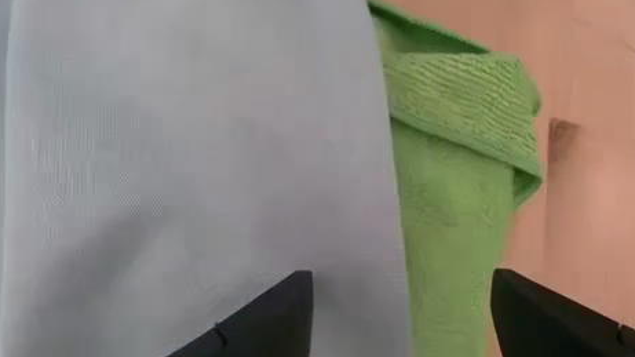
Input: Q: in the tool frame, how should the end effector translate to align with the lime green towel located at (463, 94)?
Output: right: 0.021 m, up: 0.043 m
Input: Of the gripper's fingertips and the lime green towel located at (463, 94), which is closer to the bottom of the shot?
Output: the gripper's fingertips
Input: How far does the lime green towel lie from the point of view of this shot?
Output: 0.142 m
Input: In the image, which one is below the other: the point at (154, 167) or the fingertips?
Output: the fingertips
